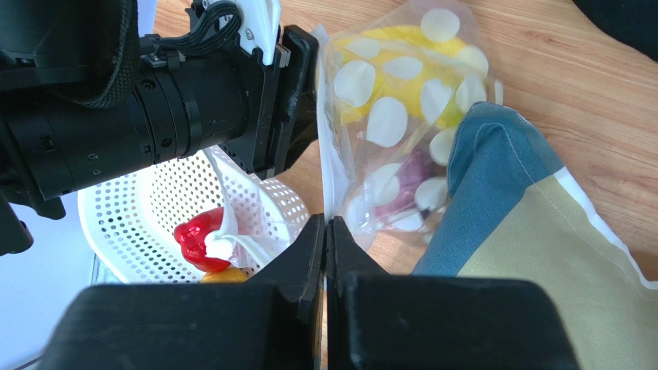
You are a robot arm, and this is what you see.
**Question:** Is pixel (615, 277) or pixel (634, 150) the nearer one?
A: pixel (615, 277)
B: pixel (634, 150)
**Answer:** A

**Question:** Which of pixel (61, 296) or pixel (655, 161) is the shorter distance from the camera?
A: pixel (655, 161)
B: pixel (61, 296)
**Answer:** A

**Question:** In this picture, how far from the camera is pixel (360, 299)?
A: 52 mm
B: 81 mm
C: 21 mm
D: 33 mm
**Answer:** D

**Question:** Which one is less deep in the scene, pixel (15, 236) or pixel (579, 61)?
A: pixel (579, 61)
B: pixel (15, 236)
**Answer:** B

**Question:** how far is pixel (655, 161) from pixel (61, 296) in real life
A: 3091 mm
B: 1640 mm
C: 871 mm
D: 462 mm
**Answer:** C

